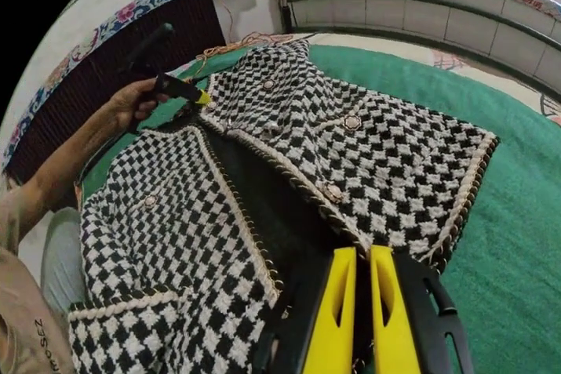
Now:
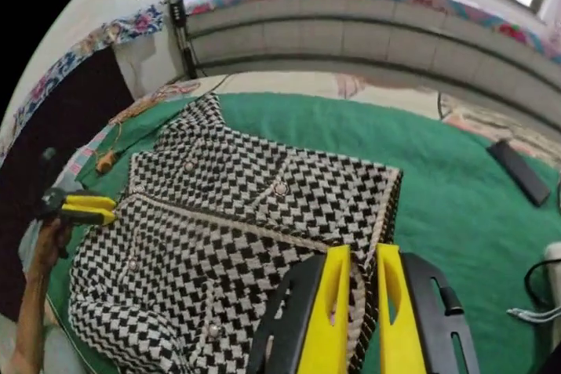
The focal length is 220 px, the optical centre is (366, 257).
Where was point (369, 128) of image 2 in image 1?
[462, 97]
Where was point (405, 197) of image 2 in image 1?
[492, 174]
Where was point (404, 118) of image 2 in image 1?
[503, 100]
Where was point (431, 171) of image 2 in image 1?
[527, 159]
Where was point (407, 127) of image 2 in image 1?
[506, 109]
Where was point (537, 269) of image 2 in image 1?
out of view
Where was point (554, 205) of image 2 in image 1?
out of view
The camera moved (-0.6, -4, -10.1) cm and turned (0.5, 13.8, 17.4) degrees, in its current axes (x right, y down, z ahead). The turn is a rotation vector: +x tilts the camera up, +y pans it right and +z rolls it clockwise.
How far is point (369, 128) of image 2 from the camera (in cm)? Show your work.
In image 1: (462, 97)
Lens distortion: too large to triangulate
Estimated depth ~ 48.6 cm
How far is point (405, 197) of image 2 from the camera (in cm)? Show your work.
In image 1: (492, 174)
Lens distortion: too large to triangulate
Estimated depth ~ 40.9 cm
